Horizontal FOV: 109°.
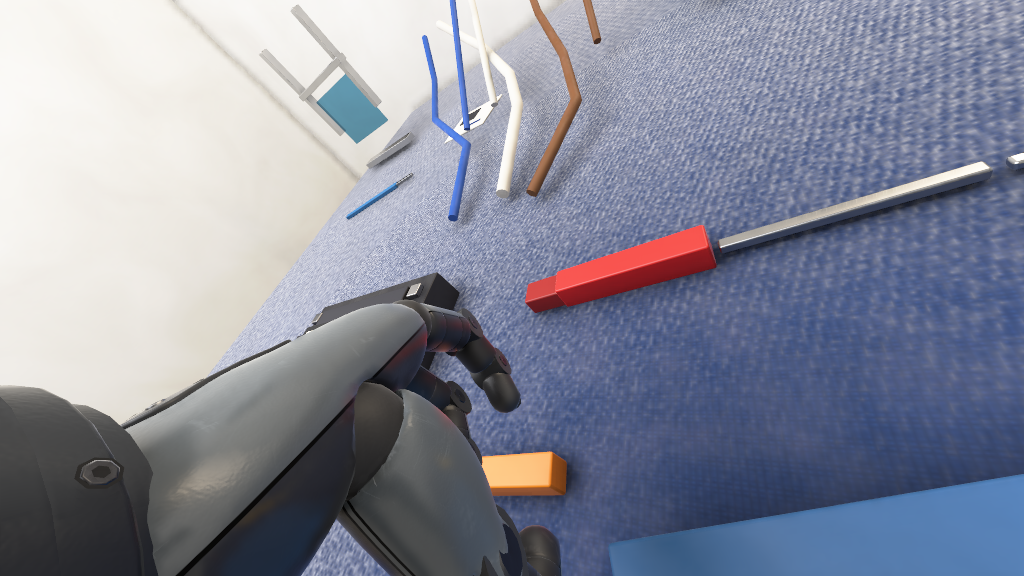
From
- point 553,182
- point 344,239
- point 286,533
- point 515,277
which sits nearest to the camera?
point 286,533

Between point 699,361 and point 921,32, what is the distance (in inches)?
13.64

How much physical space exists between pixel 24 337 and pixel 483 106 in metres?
1.555

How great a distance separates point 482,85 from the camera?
46.57 inches

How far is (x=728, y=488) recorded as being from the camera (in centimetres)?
19.9

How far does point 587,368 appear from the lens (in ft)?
0.978

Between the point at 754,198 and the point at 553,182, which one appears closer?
the point at 754,198

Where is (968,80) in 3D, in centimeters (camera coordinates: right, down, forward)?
(32.2, -14.6, 26.1)

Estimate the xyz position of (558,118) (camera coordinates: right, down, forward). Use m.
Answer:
(0.082, -0.298, 0.652)

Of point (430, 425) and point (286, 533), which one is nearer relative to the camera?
point (286, 533)

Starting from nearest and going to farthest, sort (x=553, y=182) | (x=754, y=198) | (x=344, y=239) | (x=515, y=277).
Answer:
(x=754, y=198), (x=515, y=277), (x=553, y=182), (x=344, y=239)

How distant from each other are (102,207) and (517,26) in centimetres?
161.8

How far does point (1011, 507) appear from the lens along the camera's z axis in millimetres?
109

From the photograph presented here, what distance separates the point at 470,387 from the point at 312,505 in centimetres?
31.1

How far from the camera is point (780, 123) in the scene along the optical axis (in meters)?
0.340

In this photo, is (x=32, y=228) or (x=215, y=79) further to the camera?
(x=215, y=79)

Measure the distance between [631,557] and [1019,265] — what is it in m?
0.242

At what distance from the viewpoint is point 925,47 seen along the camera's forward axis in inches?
11.77

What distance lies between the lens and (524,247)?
1.513 ft

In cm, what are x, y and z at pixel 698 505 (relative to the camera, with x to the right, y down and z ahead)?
(10.2, 11.9, 20.2)

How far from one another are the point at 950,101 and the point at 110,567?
442 millimetres

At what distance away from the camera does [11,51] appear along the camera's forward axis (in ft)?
3.982

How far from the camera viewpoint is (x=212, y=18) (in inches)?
63.59
